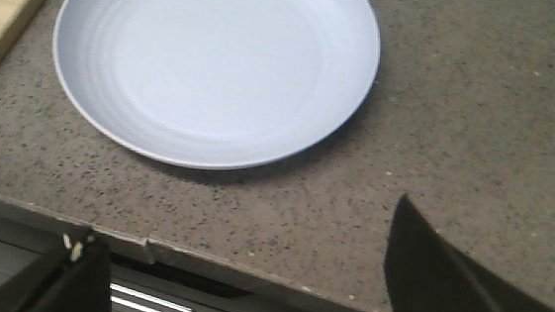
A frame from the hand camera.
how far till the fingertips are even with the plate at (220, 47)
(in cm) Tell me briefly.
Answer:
27.0 cm in the pointing direction.
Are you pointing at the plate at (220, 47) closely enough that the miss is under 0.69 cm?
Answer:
No.
